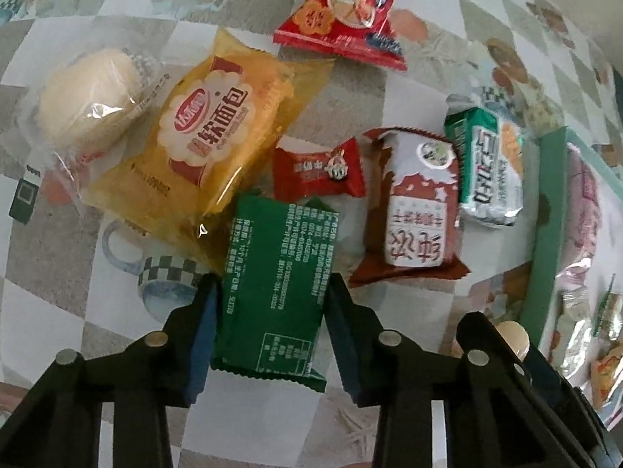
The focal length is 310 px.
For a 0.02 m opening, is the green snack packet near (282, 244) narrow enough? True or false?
false
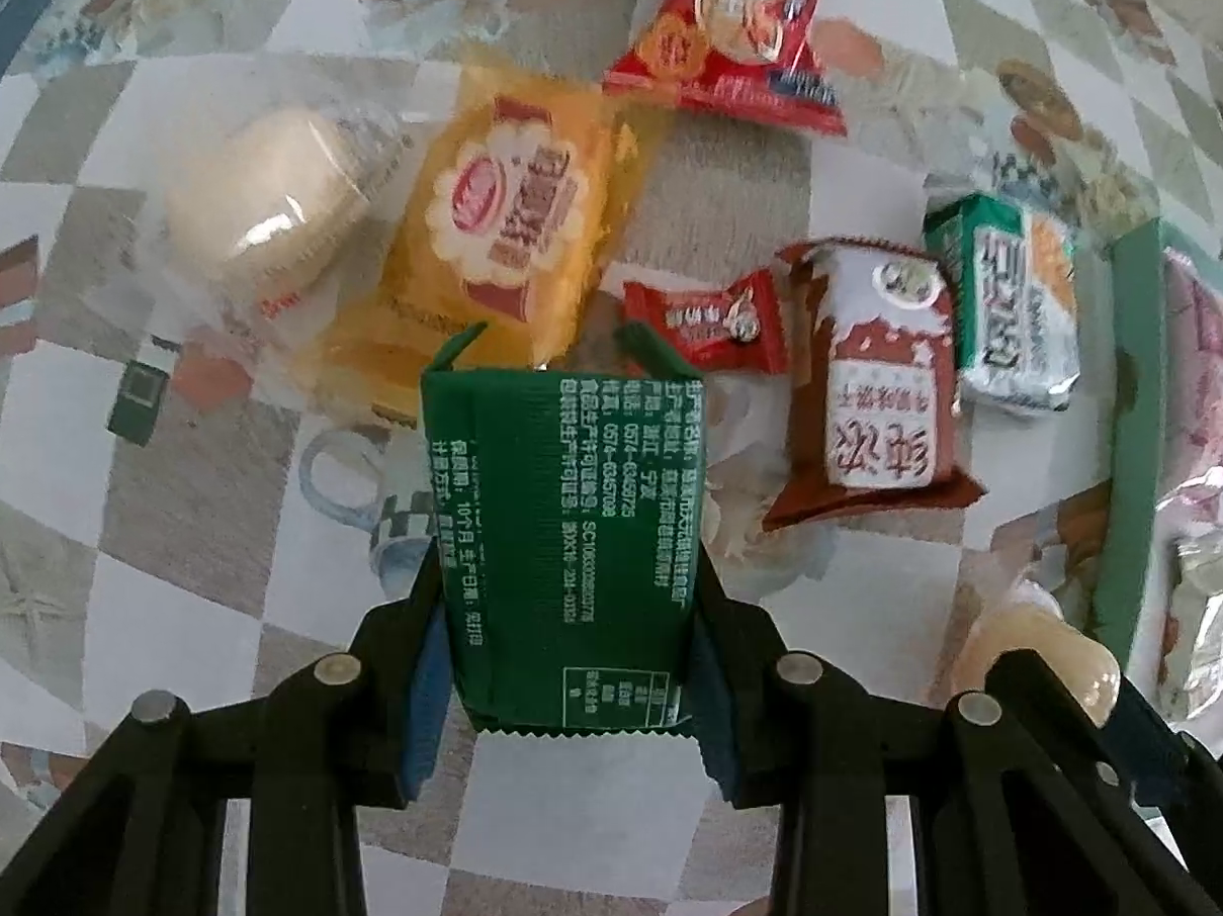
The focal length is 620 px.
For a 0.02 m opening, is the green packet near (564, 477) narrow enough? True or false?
false
